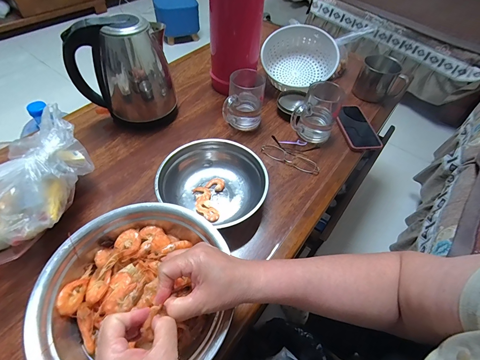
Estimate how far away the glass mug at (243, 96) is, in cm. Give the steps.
Edge pixels: (247, 68), (239, 130)
Physical size ≈ 14.6 cm
Size in pixels = sqrt((247 - 239)^2 + (130 - 68)^2) = 63 px
Focal length ≈ 260 px
Distance from the camera = focal length * physical size / size in pixels = 260 * 14.6 / 63 = 60.3 cm
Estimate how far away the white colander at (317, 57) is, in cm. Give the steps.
Edge pixels: (261, 64), (374, 29)
Physical size ≈ 34.2 cm
Size in pixels = sqrt((374 - 261)^2 + (64 - 29)^2) = 118 px
Distance from the camera = focal length * physical size / size in pixels = 260 * 34.2 / 118 = 75.4 cm
